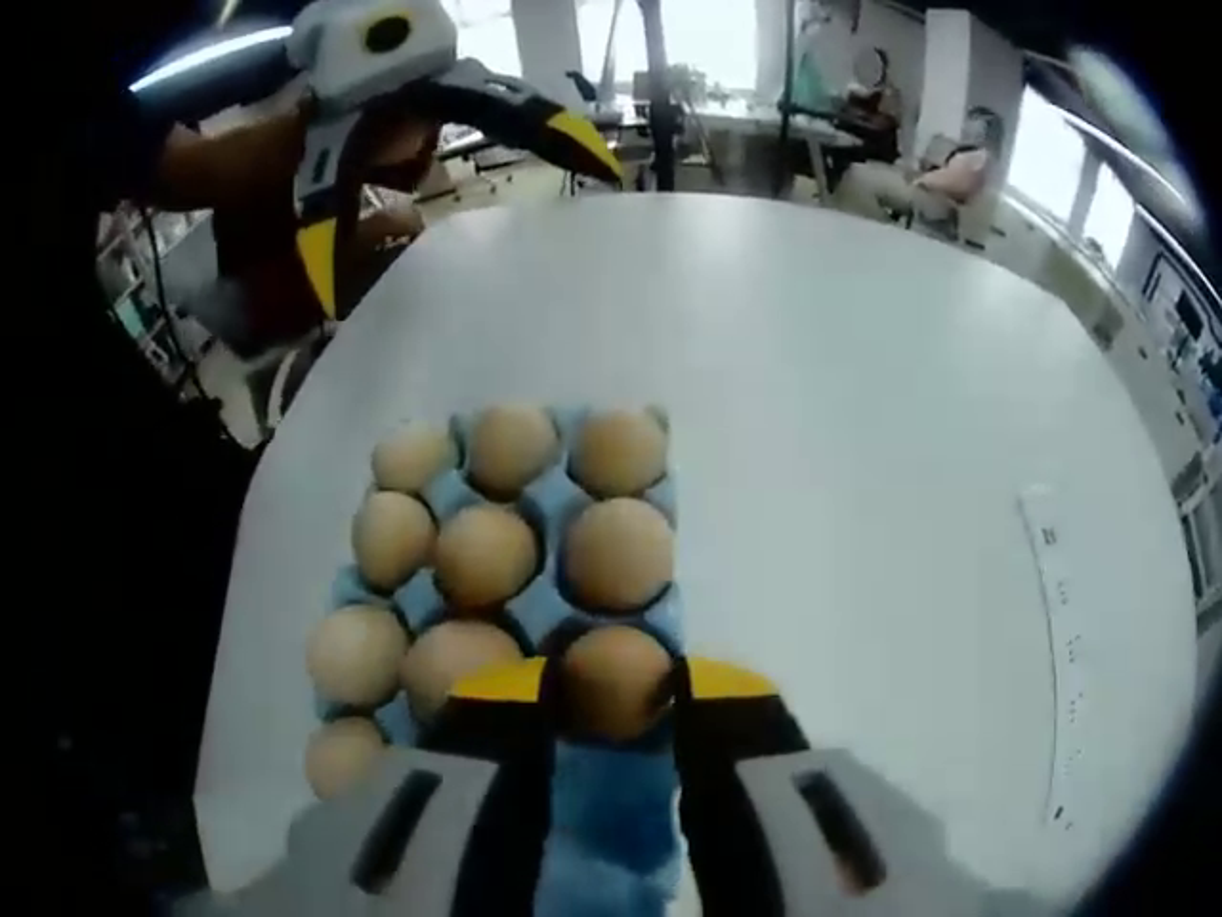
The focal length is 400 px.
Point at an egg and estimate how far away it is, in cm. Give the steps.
Pixel: (617, 562)
Edge pixels: (617, 499), (617, 612)
Apparent span = 612 − 499 = 113 px
Physical span ≈ 3.7 cm
Depth = focal length × physical span / apparent span = 400 × 3.7 / 113 = 13.1 cm
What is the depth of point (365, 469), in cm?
21.1
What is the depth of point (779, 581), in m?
0.161
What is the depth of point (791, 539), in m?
0.172
